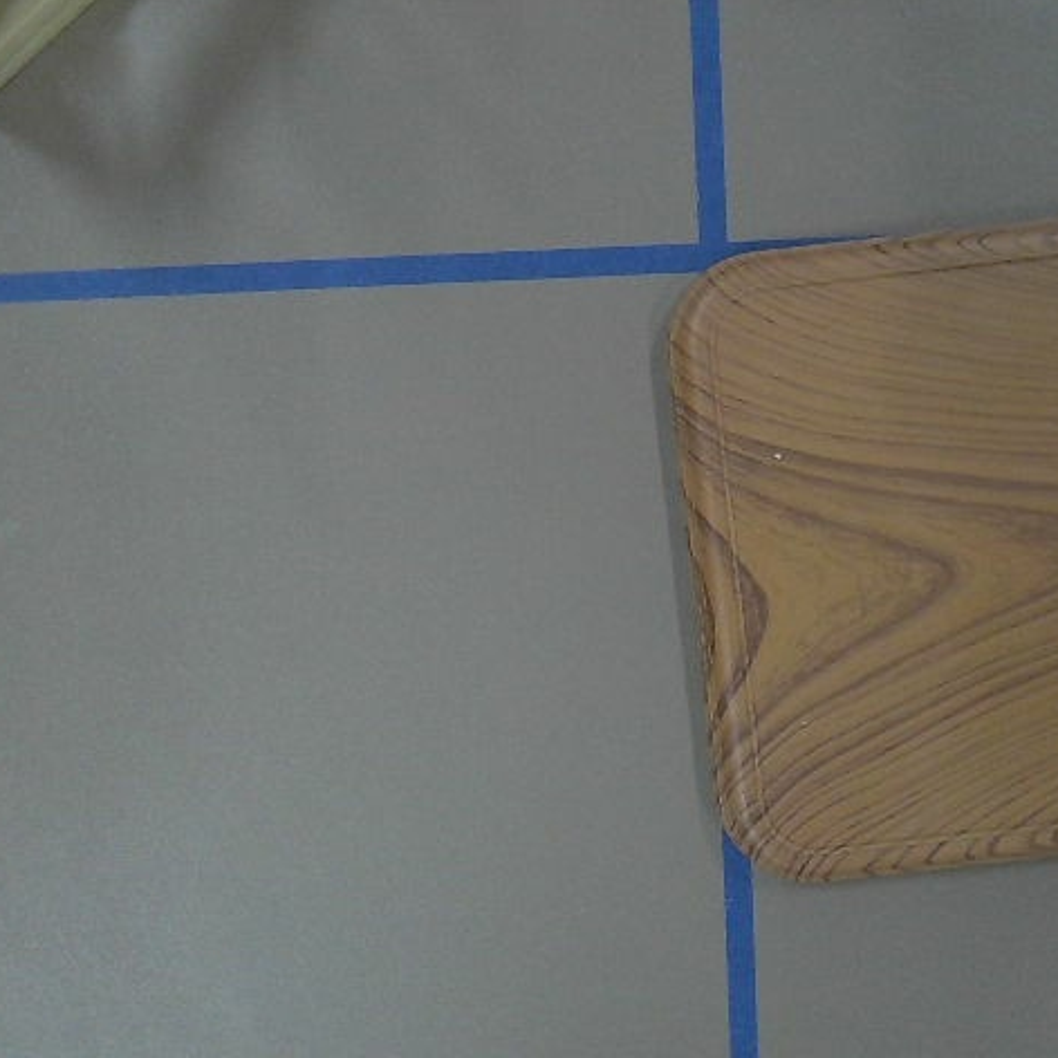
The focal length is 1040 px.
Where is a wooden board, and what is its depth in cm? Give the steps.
Pixel: (991, 462)
Edge pixels: (978, 231), (1046, 853)
Size in pixels = sqrt((1046 - 978)**2 + (853 - 231)**2) = 626 px
True size ~ 21.2 cm
Depth = focal length * true size / size in pixels = 1040 * 21.2 / 626 = 35.2 cm
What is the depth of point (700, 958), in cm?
36.8
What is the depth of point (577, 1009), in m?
0.37
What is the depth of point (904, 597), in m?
0.35
